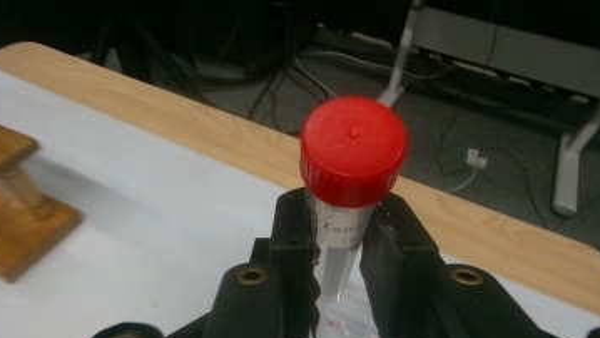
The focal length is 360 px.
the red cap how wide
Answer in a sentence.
The breadth of the red cap is about 1.7 centimeters.
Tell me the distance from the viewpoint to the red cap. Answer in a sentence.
The red cap is at a depth of 5.9 centimeters.
